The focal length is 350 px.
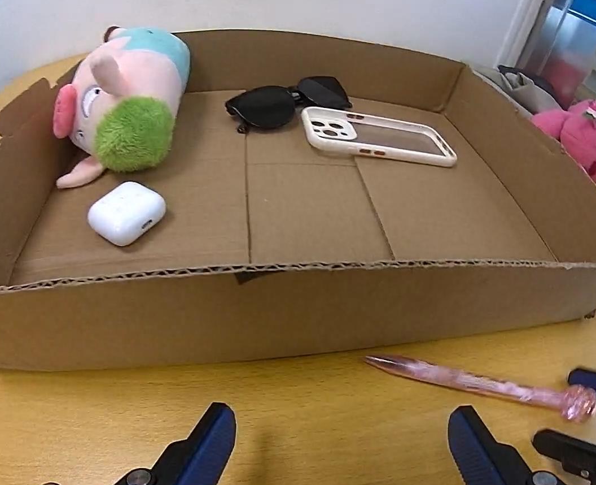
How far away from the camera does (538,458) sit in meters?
0.128

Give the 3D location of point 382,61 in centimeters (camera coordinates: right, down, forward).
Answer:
(9.4, -22.6, 37.8)

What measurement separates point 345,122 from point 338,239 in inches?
6.80

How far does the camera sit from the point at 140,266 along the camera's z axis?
0.189 metres

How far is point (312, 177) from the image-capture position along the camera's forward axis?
27.1cm

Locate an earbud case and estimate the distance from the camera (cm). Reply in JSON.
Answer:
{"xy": [127, 211], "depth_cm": 19.0}

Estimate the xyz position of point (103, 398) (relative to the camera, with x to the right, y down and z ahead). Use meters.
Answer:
(-0.098, 0.069, 0.138)

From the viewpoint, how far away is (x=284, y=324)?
128 mm

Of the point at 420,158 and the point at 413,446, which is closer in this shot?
the point at 413,446

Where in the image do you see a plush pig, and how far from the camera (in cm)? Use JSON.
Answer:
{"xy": [123, 104], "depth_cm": 20.6}

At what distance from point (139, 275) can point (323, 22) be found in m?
0.869

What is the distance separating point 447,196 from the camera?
27.9cm

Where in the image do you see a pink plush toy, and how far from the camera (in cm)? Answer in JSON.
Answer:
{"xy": [593, 146], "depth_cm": 38.4}

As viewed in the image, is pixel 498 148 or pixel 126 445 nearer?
pixel 126 445

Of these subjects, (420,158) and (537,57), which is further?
(537,57)

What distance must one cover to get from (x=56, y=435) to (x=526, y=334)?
0.286 meters

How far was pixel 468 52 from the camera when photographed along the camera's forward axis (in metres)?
0.811

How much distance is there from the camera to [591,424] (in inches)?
5.56

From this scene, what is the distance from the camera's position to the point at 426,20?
746 millimetres

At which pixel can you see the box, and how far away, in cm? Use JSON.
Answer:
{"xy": [281, 306], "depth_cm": 11.5}

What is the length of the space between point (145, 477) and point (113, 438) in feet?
0.269

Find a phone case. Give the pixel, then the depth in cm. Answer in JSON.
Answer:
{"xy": [378, 136], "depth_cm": 33.4}
